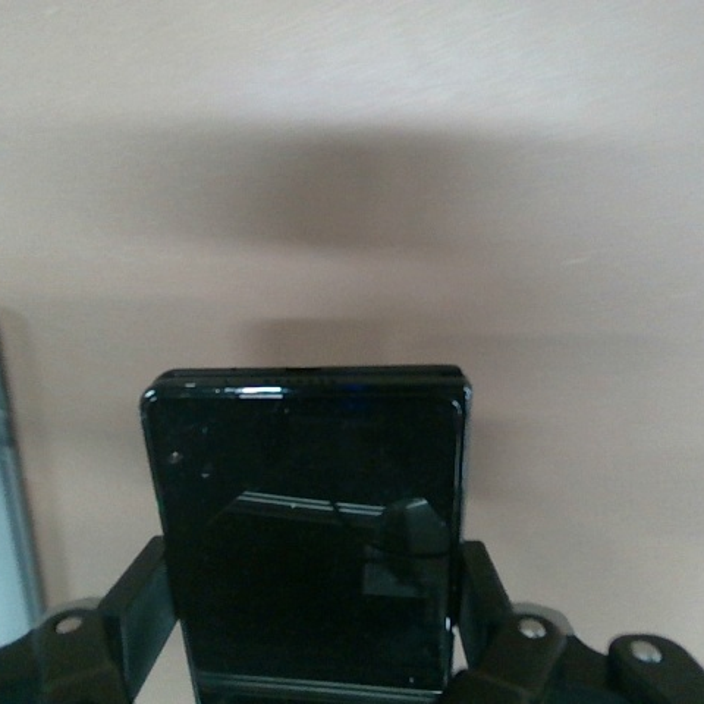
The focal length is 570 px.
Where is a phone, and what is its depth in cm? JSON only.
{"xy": [308, 484], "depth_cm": 12.8}
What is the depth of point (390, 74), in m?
0.158
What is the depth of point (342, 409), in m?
0.121
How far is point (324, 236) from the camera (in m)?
0.176
